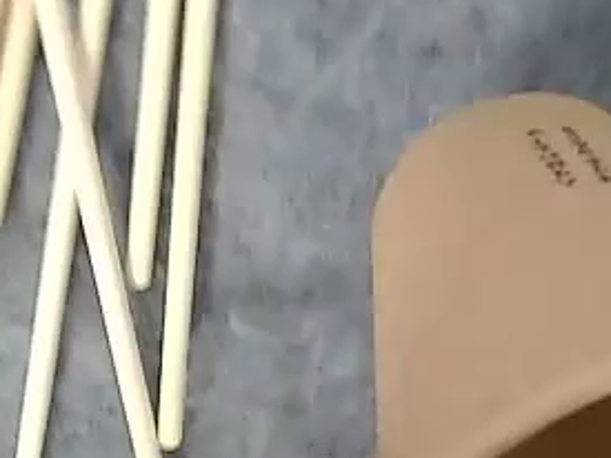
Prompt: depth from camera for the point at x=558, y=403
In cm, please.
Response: 9.5

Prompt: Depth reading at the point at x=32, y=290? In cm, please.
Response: 23.7

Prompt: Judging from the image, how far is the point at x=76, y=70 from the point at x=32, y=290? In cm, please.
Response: 5.2

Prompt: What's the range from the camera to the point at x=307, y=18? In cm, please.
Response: 21.4

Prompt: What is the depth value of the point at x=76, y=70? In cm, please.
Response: 21.7

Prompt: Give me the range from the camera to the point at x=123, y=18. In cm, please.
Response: 22.0

